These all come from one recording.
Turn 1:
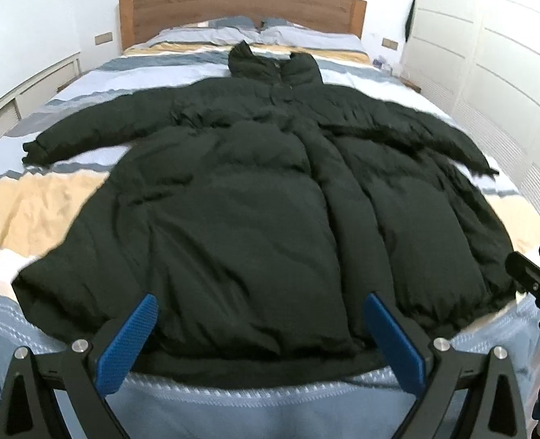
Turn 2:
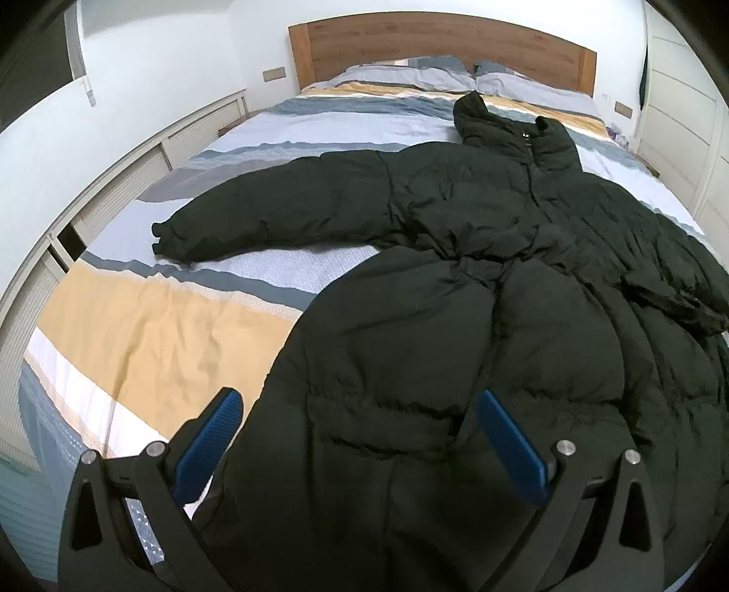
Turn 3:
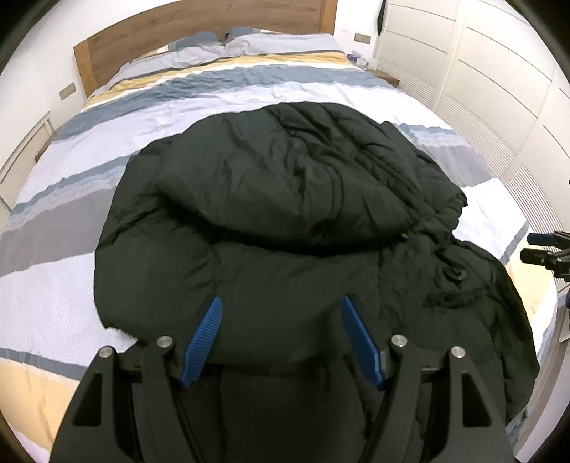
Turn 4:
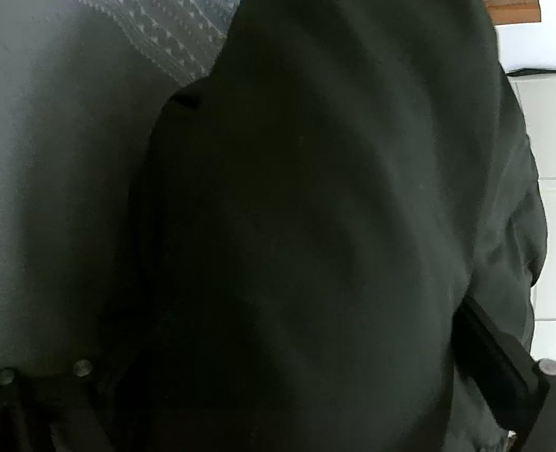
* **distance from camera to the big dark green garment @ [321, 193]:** 6 cm.
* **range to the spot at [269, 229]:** 6 cm.
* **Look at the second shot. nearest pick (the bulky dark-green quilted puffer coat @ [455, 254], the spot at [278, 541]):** The spot at [278, 541].
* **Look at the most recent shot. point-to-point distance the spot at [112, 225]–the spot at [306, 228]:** 6 cm.
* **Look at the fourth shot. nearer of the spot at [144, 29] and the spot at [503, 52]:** The spot at [144, 29].
